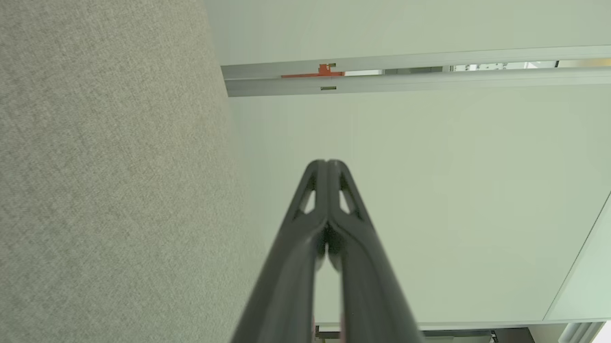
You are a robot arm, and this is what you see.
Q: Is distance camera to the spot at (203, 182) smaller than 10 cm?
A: nope
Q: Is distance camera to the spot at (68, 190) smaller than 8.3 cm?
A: nope
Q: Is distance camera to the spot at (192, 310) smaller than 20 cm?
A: nope
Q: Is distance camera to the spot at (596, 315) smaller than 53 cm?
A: nope
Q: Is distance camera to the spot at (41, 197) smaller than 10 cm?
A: nope
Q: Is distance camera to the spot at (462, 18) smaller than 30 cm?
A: nope
